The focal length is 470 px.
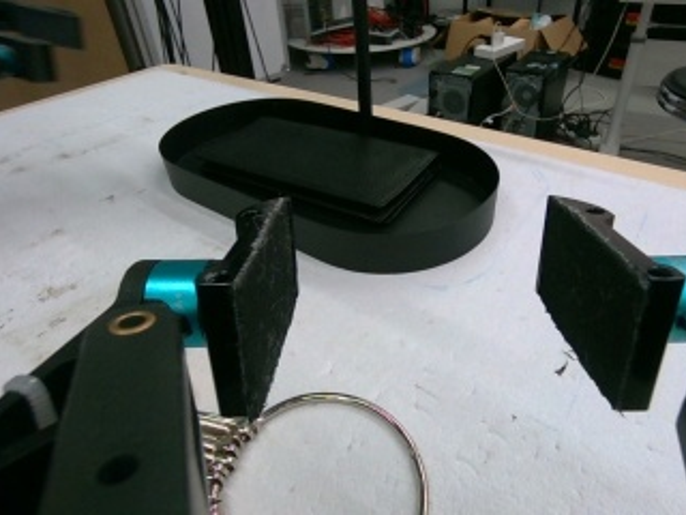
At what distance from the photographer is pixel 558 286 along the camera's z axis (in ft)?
0.332

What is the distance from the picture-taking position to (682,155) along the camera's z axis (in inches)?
64.93

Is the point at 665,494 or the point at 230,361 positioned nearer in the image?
the point at 230,361

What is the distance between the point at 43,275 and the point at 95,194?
10.7cm

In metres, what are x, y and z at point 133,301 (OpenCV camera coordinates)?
(-0.037, 0.008, 0.087)

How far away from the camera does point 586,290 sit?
0.291ft

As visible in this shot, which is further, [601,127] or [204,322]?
[601,127]

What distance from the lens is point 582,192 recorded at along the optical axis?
1.118 feet

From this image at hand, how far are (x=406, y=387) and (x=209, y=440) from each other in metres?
0.090

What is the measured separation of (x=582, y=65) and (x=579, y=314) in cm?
276.8

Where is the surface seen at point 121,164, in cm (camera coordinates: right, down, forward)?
(-20.2, -8.6, 44.4)

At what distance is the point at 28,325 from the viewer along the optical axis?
0.278m

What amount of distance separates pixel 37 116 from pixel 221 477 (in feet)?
1.807

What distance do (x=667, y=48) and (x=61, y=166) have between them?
1699mm

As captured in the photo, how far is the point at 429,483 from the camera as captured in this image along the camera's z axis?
181 millimetres

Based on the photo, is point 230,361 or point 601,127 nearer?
point 230,361

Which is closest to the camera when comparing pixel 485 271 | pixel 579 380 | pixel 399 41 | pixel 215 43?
pixel 579 380

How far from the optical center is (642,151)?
1696mm

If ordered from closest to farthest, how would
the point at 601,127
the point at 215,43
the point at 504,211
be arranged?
the point at 504,211, the point at 215,43, the point at 601,127

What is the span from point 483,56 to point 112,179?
4.982 feet

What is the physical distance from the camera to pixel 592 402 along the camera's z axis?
0.201m

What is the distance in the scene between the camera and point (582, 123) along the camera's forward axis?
1.826 metres

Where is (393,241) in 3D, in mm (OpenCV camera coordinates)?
(30, -9, 269)
